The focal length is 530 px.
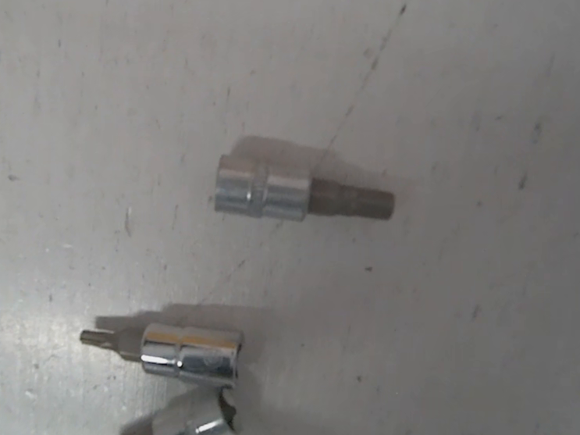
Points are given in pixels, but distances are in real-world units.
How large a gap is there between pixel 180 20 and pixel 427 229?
62 mm

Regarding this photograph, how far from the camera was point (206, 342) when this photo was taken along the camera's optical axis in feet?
0.37

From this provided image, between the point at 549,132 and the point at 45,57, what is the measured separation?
0.10 metres

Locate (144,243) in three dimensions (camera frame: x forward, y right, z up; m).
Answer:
(0.111, -0.032, -0.005)

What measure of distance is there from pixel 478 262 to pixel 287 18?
5.8 centimetres

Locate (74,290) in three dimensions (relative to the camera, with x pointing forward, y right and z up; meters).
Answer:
(0.112, -0.049, -0.016)

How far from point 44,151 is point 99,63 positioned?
0.84 inches

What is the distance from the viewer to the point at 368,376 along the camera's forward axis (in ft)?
0.39

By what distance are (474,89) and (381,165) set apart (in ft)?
0.07

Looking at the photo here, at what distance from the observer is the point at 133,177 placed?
0.11m

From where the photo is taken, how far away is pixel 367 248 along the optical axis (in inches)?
4.50

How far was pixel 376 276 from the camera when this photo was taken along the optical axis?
11.5cm

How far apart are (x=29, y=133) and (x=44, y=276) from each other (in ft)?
0.10

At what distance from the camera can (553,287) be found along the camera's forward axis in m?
0.12

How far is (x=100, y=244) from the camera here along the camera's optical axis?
0.11 m

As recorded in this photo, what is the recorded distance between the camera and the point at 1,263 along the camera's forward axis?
4.31 inches

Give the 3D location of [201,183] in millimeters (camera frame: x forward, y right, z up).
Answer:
(110, -19, 6)

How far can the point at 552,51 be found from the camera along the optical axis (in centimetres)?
11.1
